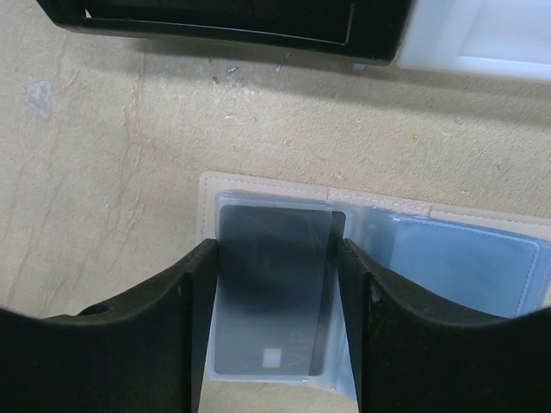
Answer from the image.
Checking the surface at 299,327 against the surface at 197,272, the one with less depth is the surface at 197,272.
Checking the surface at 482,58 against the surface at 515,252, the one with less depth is the surface at 482,58.
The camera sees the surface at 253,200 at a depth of 14.6 cm.
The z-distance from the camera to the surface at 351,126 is 14.0 cm.
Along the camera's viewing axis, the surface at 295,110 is 14.2 cm out.
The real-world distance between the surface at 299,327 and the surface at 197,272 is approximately 7.5 cm.
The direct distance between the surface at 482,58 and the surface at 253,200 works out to 9.4 cm.
